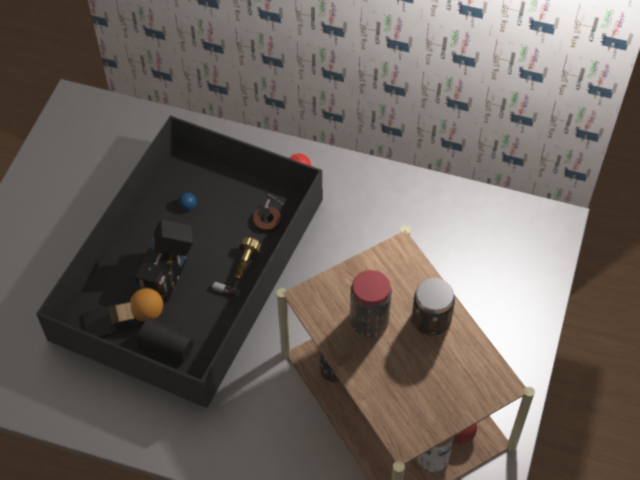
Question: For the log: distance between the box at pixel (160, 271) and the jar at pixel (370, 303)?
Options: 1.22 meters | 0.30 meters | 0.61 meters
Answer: 0.61 meters

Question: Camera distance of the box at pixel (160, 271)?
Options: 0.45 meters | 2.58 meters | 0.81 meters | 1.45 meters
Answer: 2.58 meters

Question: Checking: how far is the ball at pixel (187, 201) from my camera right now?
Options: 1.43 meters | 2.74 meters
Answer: 2.74 meters

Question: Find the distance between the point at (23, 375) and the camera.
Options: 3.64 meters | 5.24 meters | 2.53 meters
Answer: 2.53 meters

